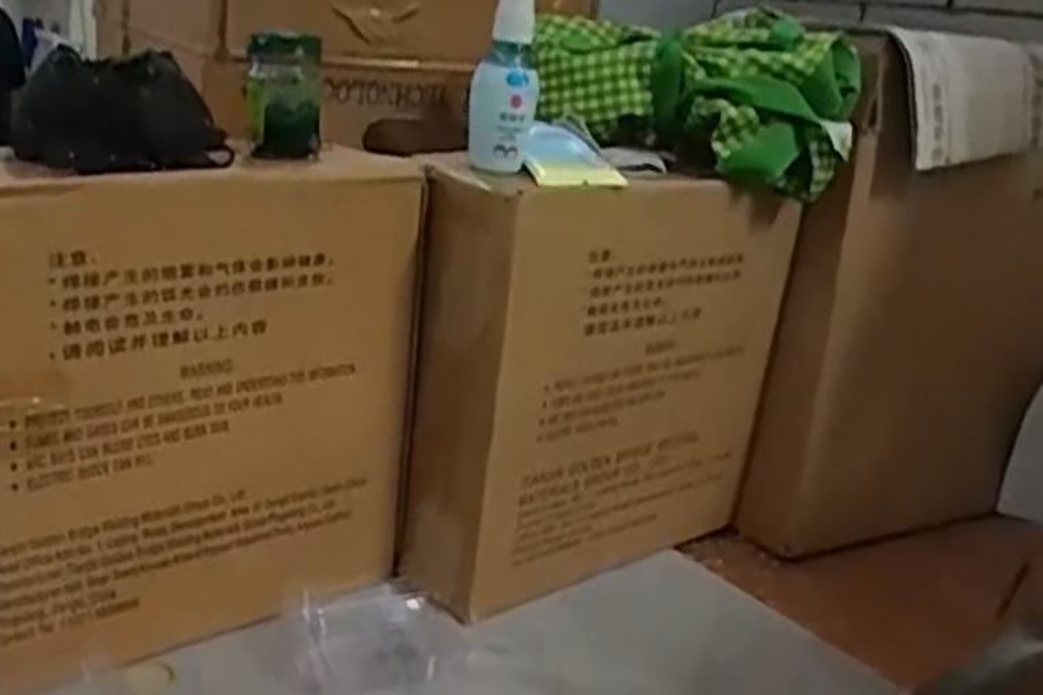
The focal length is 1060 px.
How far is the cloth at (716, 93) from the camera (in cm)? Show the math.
Edge pixels: (533, 42), (852, 129)
True size ≈ 22.5 cm
Size in the image = √((852 − 533)² + (129 − 42)²) = 331 px
Distance from the camera = focal length × true size / size in the image = 1060 × 22.5 / 331 = 72.1 cm
